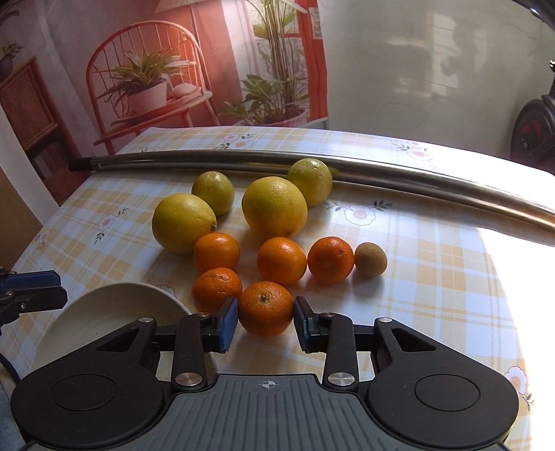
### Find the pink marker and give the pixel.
I don't see the pink marker anywhere in the frame.

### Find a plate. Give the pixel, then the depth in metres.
(104, 312), 0.202 metres

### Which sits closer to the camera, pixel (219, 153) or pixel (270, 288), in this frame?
Pixel (270, 288).

